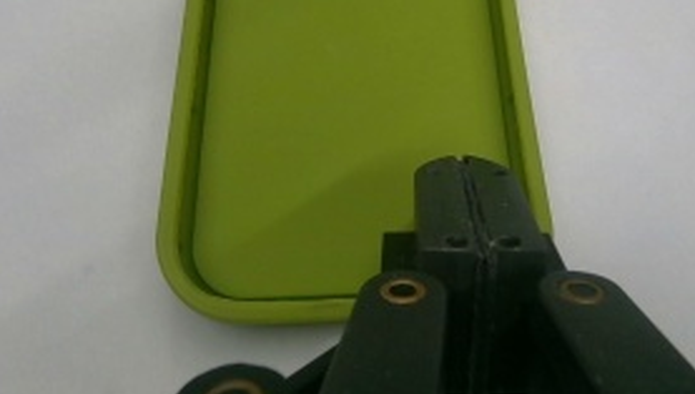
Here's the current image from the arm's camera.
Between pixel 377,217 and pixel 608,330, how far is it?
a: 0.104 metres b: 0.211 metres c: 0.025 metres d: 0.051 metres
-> d: 0.051 metres
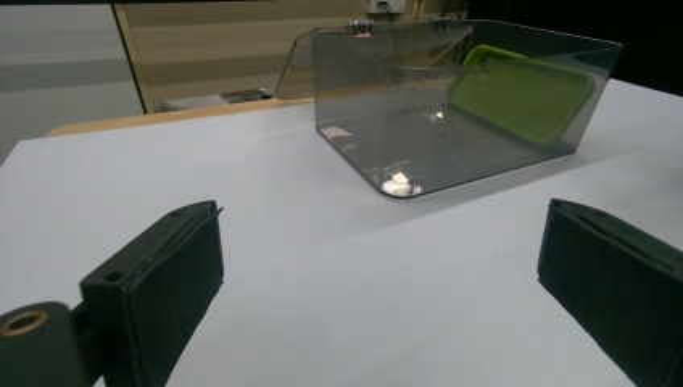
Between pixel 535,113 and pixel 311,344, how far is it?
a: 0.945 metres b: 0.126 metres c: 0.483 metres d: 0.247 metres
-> d: 0.247 metres
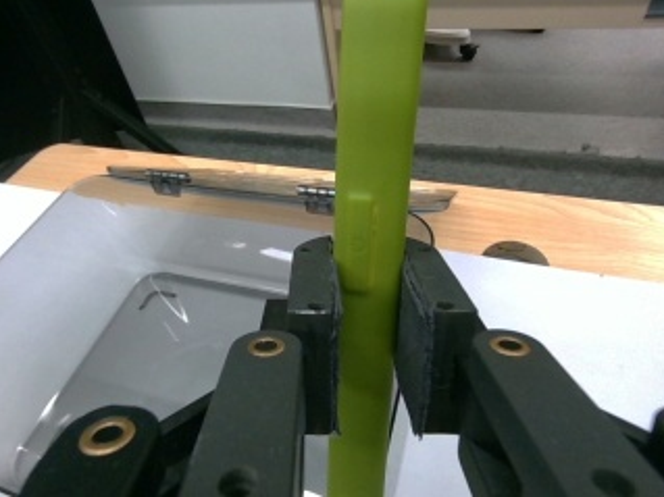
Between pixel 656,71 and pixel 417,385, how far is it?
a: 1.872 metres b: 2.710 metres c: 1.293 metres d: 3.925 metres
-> a: 1.872 metres
